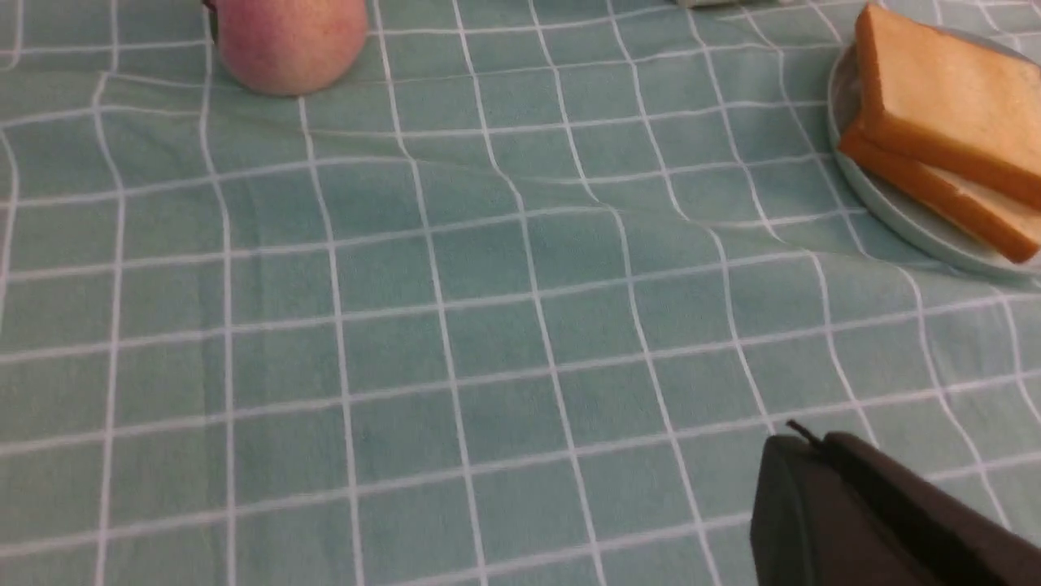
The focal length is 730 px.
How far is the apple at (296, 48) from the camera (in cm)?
35.0
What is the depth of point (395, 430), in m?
0.318
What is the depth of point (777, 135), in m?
0.434
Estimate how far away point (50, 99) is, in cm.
34.2
